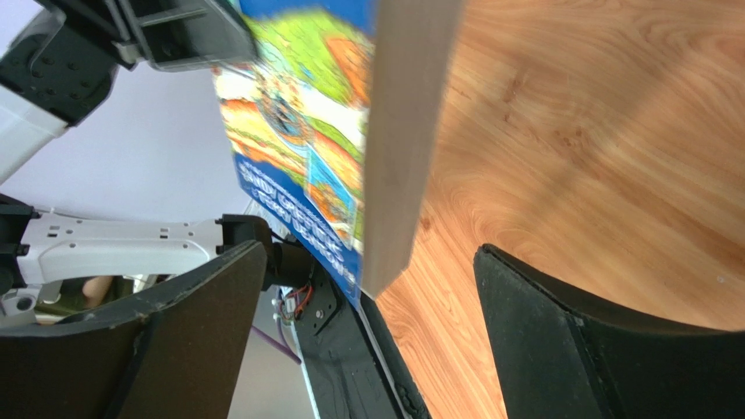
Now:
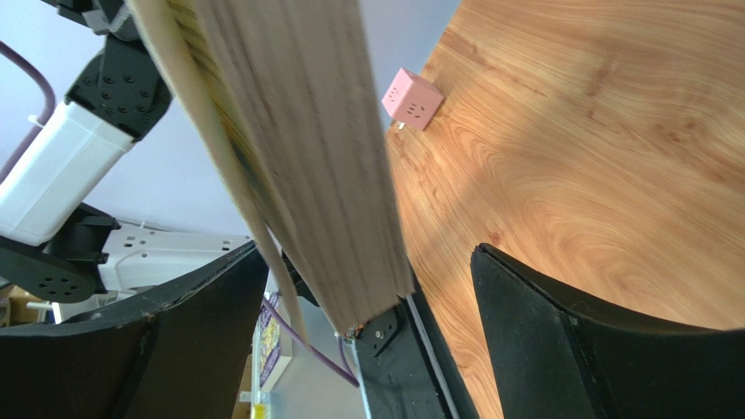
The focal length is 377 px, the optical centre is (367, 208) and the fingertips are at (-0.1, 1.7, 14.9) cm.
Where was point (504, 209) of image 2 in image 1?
[434, 198]
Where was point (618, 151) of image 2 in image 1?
[526, 150]
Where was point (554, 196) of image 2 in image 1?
[475, 187]
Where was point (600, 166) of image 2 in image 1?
[513, 162]
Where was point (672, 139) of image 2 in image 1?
[565, 143]
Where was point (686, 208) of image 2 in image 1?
[573, 198]
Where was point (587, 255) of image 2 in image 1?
[501, 236]
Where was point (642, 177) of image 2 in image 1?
[543, 172]
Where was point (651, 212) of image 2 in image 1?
[549, 202]
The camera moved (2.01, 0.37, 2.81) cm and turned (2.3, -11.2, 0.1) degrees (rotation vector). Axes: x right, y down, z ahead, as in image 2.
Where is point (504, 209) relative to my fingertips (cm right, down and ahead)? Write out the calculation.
Same point in image 1: (434, 198)
Lens distortion: small, but there's too little parallax to triangulate reliably
Estimated depth ≈ 37.8 cm
Right of the camera ≈ 13.9 cm
Down from the camera ≈ 0.2 cm
Offset = (right, down, depth) − fingertips = (13.9, 0.2, 37.8) − (-0.1, 1.7, 14.9) = (14.0, -1.5, 22.9) cm
Would the fingertips close on that exact spot? no
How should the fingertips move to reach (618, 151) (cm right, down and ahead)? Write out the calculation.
Same point in image 1: (526, 150)
Lens distortion: small
With the camera's turn undone = (526, 150) rotated by (-2.3, 11.2, -0.1) degrees = (621, 159)
Parallax in y = 159 − 151 = 8 px, too small to triangulate
Estimated depth ≈ 29.2 cm
Right of the camera ≈ 19.7 cm
Down from the camera ≈ -4.5 cm
Offset = (right, down, depth) − fingertips = (19.7, -4.5, 29.2) − (-0.1, 1.7, 14.9) = (19.8, -6.2, 14.3) cm
Would the fingertips close on that exact spot? no
